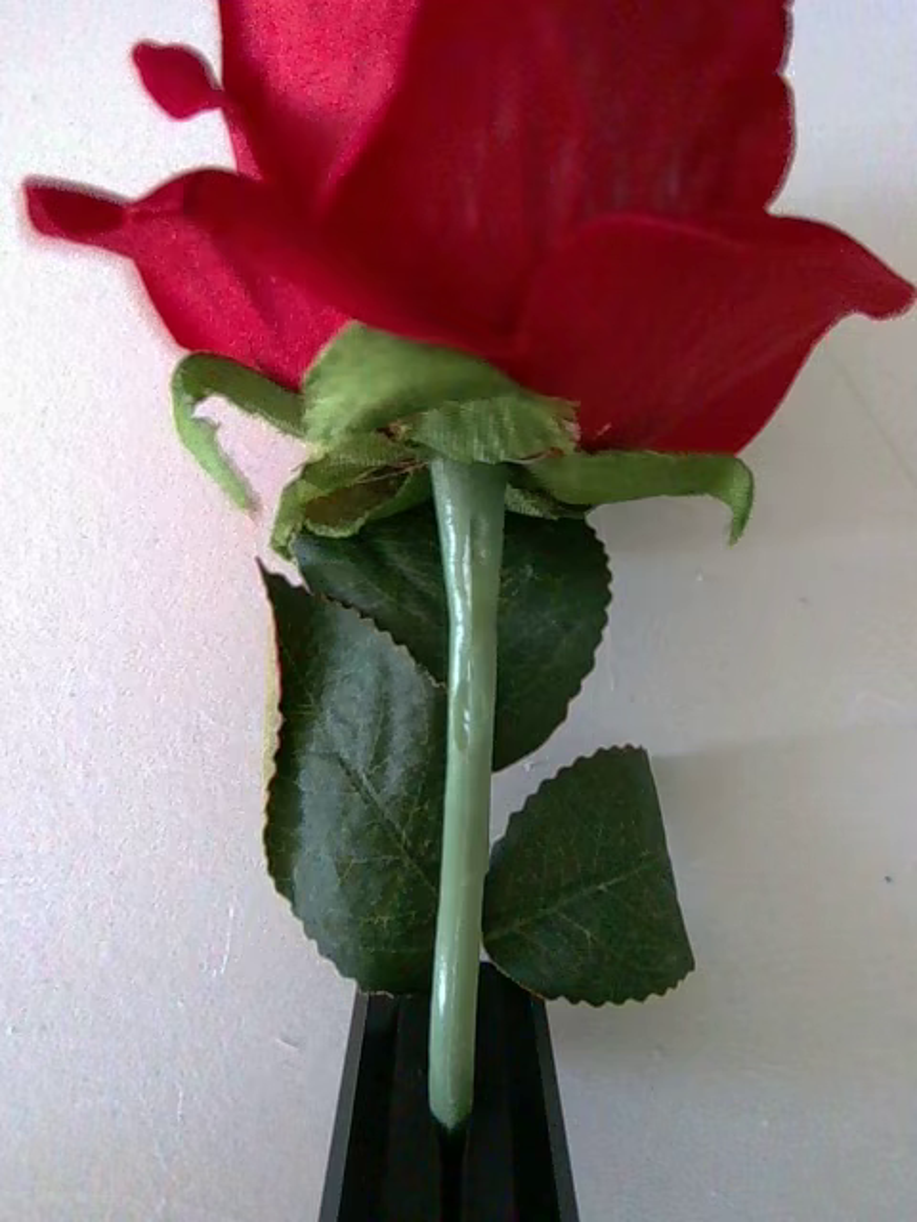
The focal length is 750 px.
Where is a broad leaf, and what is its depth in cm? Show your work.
Location: (587, 884)
Edge pixels: (550, 779), (600, 1003)
Apparent span = √((600 - 550)² + (1003 - 779)²) = 230 px
Physical span ≈ 2.8 cm
Depth = focal length · physical span / apparent span = 750 · 2.8 / 230 = 9.1 cm
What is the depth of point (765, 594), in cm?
12.8
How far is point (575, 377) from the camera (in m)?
0.074
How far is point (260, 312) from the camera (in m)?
0.069
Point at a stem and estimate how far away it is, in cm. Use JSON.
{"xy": [469, 506], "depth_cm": 8.5}
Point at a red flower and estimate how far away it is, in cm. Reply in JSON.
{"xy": [606, 210], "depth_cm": 6.6}
